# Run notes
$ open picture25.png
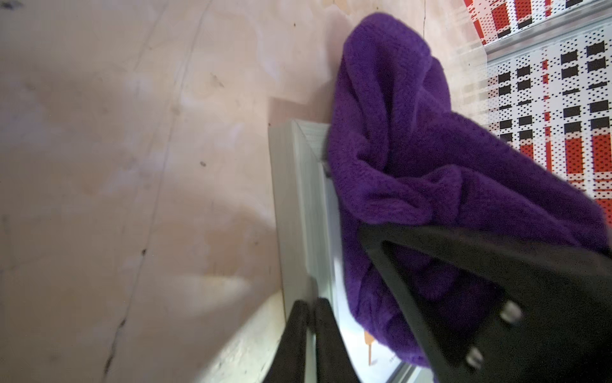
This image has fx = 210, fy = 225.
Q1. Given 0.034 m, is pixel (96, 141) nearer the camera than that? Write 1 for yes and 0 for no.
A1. 0

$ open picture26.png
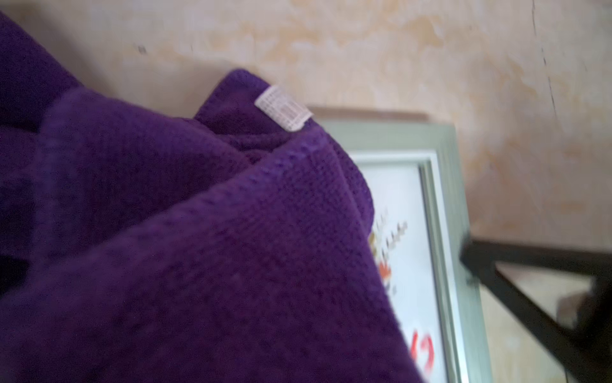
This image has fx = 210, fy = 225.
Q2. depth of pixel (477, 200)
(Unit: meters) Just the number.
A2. 0.16

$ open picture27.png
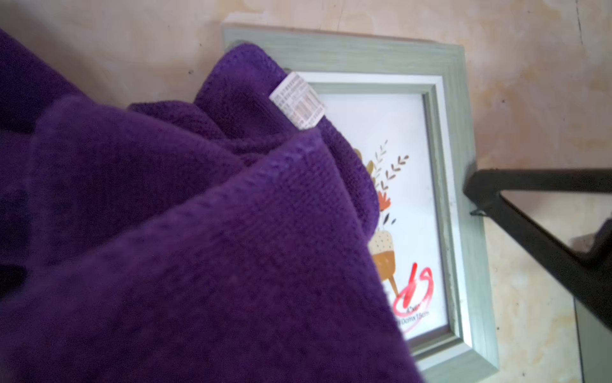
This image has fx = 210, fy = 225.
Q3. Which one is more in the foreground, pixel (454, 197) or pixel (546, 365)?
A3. pixel (454, 197)

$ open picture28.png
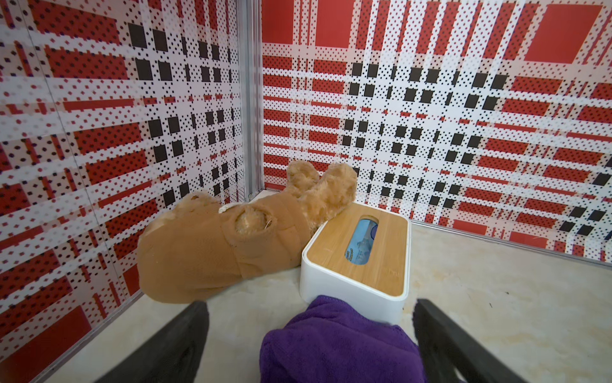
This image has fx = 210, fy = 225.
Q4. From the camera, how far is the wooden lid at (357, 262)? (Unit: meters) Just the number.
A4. 0.26

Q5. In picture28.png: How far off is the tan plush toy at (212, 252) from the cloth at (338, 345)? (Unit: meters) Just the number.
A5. 0.16

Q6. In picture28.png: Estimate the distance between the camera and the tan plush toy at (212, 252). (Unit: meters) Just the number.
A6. 0.24

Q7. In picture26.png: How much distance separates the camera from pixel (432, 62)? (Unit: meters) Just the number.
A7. 0.16

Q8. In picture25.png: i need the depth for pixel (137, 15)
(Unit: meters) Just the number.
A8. 0.07

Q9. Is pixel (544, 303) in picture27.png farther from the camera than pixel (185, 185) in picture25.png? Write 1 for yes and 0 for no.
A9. 1

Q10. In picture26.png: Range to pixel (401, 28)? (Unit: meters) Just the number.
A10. 0.15

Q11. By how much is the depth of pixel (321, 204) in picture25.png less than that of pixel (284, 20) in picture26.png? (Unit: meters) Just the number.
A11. 0.02

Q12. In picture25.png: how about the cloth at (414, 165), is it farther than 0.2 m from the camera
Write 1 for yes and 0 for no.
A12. 0

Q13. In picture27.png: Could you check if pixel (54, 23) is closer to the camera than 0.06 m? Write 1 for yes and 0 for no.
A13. 0

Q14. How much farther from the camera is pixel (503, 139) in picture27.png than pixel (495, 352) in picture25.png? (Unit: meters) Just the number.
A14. 0.10

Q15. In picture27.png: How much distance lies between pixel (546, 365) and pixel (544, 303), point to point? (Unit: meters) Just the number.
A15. 0.05

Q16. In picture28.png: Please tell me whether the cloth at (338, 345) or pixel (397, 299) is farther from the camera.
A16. pixel (397, 299)

